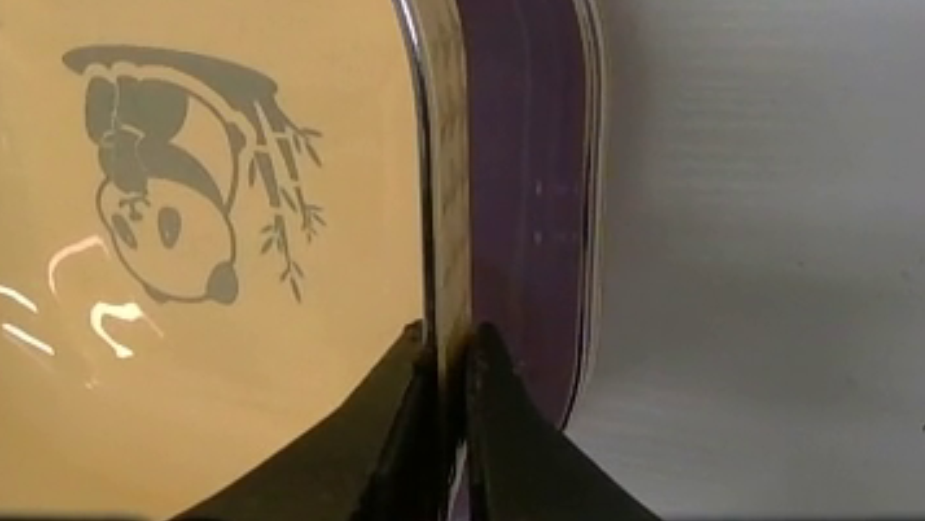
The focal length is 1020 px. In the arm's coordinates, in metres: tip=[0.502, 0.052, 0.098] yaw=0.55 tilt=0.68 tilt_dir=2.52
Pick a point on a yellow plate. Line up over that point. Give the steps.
Yellow plate: at (89, 11)
Spot straight below the gripper: (544, 253)
Gap right in the picture ≈ -0.071 m
Gap up in the picture ≈ 0.046 m
Picture right, in the arm's axes = (cos(yaw), sin(yaw)) = (cos(0.55), sin(0.55)) = (0.853, 0.523)
Picture up, in the arm's axes = (-sin(yaw), cos(yaw)) = (-0.523, 0.853)
Move = gap right × picture right + gap up × picture up = -0.071 × (0.853, 0.523) + 0.046 × (-0.523, 0.853) = (-0.085, 0.002) m
New position = tip + move = (0.502, 0.052) + (-0.085, 0.002) = (0.417, 0.054) m
Length of the move = √((-0.085)² + 0.002²) = 0.085 m
Already lined up (within 0.02 m)? 0.085 ≥ 0.02, so no
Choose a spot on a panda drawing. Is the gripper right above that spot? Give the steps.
Panda drawing: at (193, 130)
Spot straight below the gripper: (544, 253)
Gap right in the picture ≈ -0.053 m
Gap up in the picture ≈ 0.027 m
Picture right, in the arm's axes = (cos(yaw), sin(yaw)) = (cos(0.55), sin(0.55)) = (0.853, 0.523)
Picture up, in the arm's axes = (-sin(yaw), cos(yaw)) = (-0.523, 0.853)
Move = gap right × picture right + gap up × picture up = -0.053 × (0.853, 0.523) + 0.027 × (-0.523, 0.853) = (-0.059, -0.005) m
New position = tip + move = (0.502, 0.052) + (-0.059, -0.005) = (0.443, 0.047) m
Length of the move = √((-0.059)² + (-0.005)²) = 0.059 m
Lined up (within 0.02 m)? 0.059 ≥ 0.02, so no
